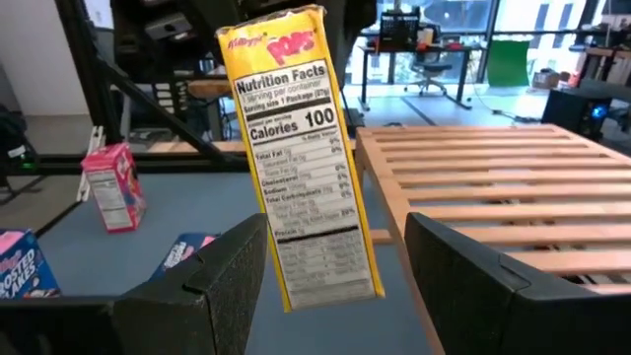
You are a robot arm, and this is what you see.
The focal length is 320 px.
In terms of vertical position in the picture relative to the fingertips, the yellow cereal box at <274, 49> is further up.
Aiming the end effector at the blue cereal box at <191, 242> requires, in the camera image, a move down.
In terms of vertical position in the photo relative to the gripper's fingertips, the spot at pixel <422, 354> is further down.
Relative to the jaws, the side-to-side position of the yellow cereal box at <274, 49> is 2.5 cm to the left.
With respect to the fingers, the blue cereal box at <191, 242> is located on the left.
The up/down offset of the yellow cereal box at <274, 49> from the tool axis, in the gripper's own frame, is 5.8 cm up.
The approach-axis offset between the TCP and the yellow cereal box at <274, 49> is 3.3 cm.
